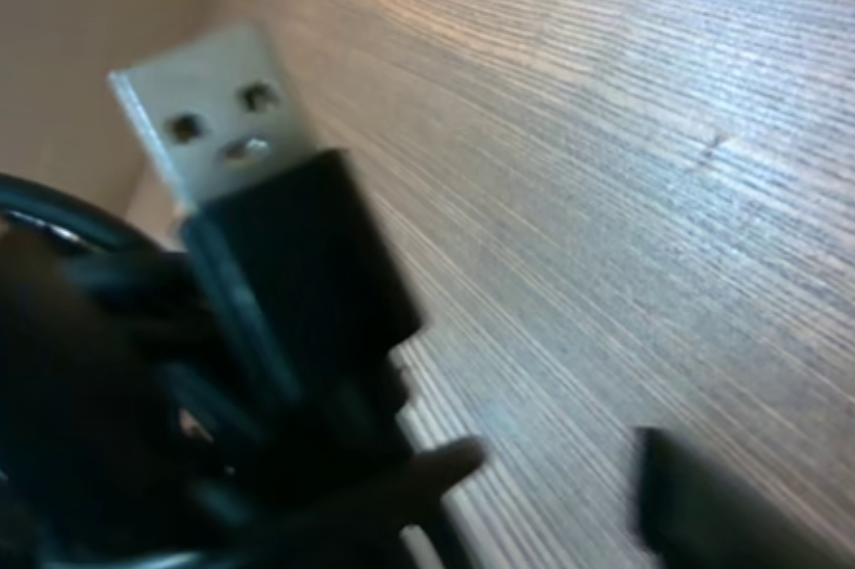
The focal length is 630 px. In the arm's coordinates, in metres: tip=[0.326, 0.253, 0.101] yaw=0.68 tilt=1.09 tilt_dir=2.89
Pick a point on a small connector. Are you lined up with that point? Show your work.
Small connector: pixel (201, 126)
Spot straight below the gripper: (432, 457)
Offset right in the image: about -0.004 m
Offset up in the image: about 0.043 m
Image right, in the arm's axes = (cos(yaw), sin(yaw)) = (cos(0.68), sin(0.68)) = (0.778, 0.629)
Image up, in the arm's axes = (-sin(yaw), cos(yaw)) = (-0.629, 0.778)
Move = offset right * image right + offset up * image up = -0.004 * (0.778, 0.629) + 0.043 * (-0.629, 0.778) = (-0.030, 0.031) m
Goal = tip + move = (0.326, 0.253) + (-0.030, 0.031) = (0.296, 0.284) m
Length of the move = sqrt((-0.030)^2 + 0.031^2) = 0.043 m
Lined up (within 0.02 m)? 0.043 >= 0.02, so no
